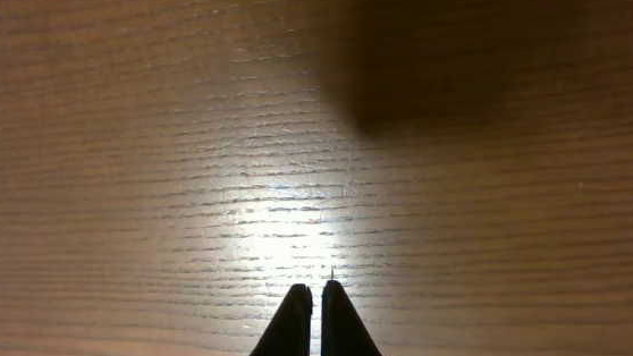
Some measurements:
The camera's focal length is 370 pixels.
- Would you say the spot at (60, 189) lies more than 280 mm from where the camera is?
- No
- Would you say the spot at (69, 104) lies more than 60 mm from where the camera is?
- Yes
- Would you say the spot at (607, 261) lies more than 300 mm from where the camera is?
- No
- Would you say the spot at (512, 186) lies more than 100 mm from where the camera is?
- Yes
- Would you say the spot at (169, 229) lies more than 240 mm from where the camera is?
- No
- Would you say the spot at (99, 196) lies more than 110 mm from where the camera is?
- Yes
